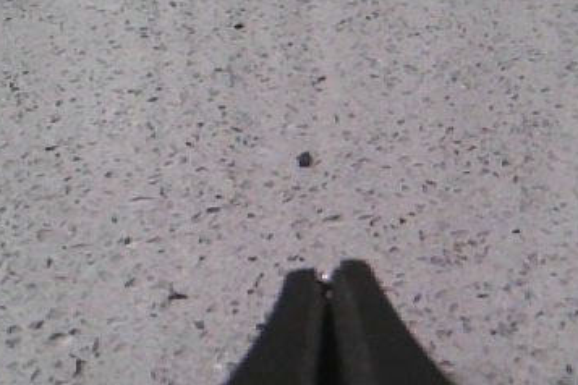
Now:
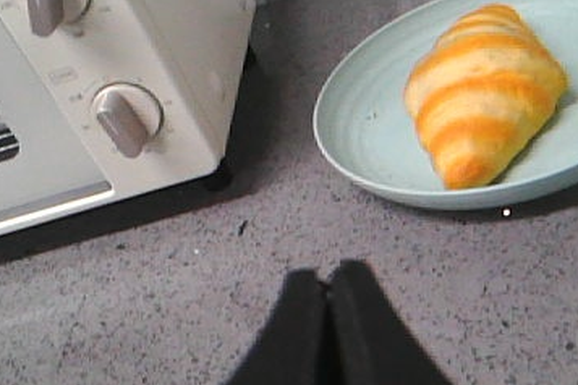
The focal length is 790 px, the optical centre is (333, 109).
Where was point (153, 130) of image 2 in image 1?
out of view
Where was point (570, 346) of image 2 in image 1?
[239, 27]
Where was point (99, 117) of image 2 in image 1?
out of view
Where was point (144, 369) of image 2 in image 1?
out of view
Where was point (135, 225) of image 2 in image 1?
out of view
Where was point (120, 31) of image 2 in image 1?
out of view
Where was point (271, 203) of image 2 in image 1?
out of view
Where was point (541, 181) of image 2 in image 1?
out of view
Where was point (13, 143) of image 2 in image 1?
out of view
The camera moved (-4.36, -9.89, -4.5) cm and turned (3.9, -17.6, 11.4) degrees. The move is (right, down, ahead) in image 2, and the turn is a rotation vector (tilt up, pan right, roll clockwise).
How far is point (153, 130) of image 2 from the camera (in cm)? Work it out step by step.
Same point in image 1: out of view, so can't triangulate
Depth: about 41.1 cm
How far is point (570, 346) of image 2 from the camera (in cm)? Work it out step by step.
Same point in image 1: (239, 27)
Lens distortion: small
Corrected for the turn = (239, 27) rotated by (-3.9, 17.6, -11.4) degrees = (473, 77)
Disparity in y = 77 - 346 = -269 px
Pixels from centre = 77 - 109 = -32 px
Depth = (focal length * move down - pixels from centre * move ahead) / disparity = (790 * (-9.89) - (-32) * (-4.5)) / (-269) = (-7813.1 - 144) / (-269) = -7957.1 / (-269) = 29.6 cm
